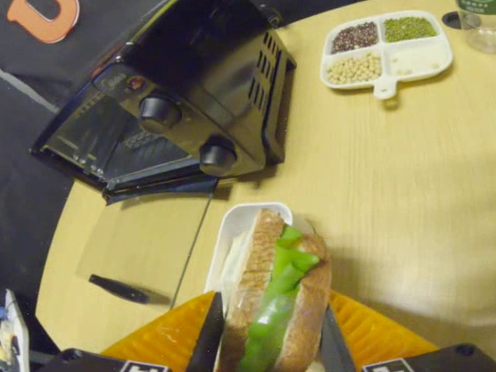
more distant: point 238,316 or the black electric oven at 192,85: black electric oven at 192,85
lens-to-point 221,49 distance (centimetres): 24.9
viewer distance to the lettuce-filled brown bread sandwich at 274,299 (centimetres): 11.7
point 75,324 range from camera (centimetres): 44.2
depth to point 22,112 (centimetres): 85.2
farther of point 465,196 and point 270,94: point 270,94
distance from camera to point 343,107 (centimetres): 28.8
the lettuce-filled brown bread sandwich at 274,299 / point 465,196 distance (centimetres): 16.6
